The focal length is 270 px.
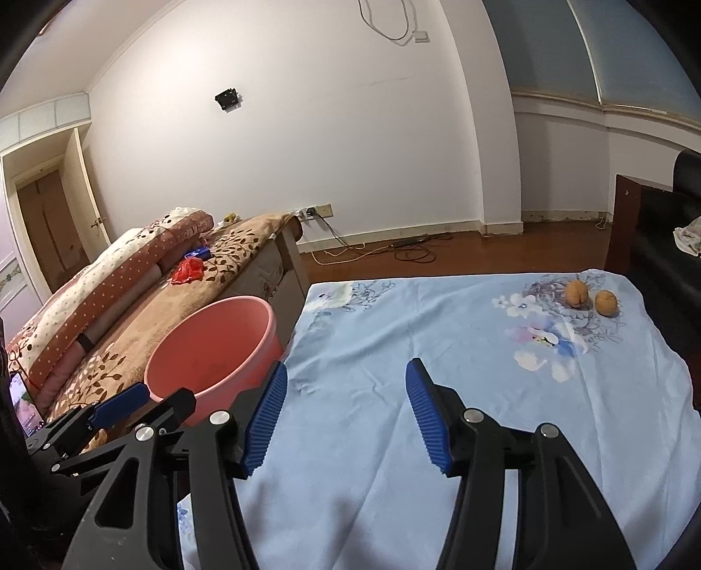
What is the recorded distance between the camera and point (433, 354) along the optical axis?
0.939ft

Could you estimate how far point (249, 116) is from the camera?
4.726ft

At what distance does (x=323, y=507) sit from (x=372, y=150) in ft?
5.687

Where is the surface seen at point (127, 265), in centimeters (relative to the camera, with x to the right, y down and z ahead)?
(-60.3, -8.7, 54.9)

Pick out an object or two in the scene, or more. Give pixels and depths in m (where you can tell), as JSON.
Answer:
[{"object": "cloth", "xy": [438, 333], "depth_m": 0.309}, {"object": "blue packet", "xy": [198, 253], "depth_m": 0.697}, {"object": "pink bucket", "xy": [210, 351], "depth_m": 0.449}, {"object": "lit phone", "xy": [24, 401]}]

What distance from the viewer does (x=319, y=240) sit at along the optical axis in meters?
1.893

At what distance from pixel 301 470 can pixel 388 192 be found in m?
1.702

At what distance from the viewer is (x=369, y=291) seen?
1.338ft

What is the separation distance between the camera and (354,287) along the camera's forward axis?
420 millimetres

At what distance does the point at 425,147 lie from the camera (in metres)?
1.445

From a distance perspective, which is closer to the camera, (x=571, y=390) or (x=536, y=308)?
(x=571, y=390)

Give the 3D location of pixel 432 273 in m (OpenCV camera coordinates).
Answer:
(0.440, -0.127, 1.373)

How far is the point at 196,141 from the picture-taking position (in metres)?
1.558

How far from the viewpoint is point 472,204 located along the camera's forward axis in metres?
1.591

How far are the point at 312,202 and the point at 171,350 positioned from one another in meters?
1.573

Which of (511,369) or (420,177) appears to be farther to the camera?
(420,177)

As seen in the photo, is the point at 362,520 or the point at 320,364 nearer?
the point at 362,520

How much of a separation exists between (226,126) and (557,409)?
213.1cm
